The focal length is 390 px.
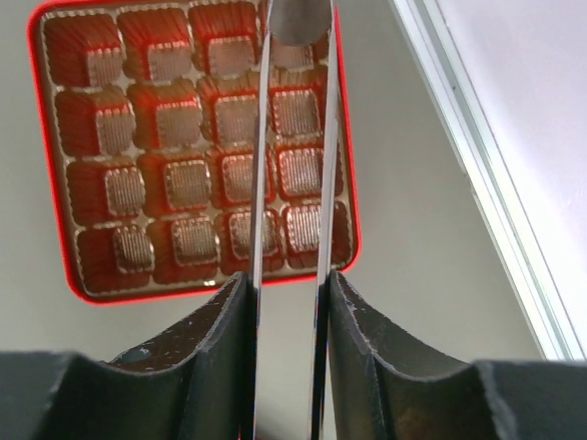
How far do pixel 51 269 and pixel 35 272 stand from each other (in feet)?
0.04

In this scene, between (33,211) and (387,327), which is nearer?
(387,327)

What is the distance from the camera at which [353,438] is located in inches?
2.81

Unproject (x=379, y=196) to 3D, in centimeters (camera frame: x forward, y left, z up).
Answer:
(30.5, -6.7, 1.8)

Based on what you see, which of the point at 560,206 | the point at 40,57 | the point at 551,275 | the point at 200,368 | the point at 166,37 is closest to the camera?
the point at 200,368

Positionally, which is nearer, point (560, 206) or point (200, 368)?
point (200, 368)

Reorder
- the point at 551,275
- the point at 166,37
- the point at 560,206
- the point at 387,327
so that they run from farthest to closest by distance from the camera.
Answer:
the point at 551,275 → the point at 560,206 → the point at 166,37 → the point at 387,327

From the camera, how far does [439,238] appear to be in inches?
12.20

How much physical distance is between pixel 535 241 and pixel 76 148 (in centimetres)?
35.4

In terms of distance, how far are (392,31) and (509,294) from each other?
0.23m

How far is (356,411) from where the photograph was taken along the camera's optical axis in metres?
0.07

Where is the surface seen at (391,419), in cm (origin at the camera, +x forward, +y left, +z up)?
(5.3, -1.3, -2.7)

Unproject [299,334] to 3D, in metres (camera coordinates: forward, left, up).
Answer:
(0.306, -0.004, -0.090)

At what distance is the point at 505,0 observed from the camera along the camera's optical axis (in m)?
0.26

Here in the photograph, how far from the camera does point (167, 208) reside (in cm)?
28.2

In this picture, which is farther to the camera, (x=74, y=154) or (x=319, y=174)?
(x=319, y=174)

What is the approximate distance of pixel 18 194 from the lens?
289 millimetres

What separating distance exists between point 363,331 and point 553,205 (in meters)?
0.28

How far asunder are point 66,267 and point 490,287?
0.31m

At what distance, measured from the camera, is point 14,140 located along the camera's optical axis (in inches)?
11.32

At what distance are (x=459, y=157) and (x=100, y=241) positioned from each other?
27.4 cm

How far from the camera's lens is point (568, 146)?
25.9 cm

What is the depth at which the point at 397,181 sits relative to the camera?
0.31 metres
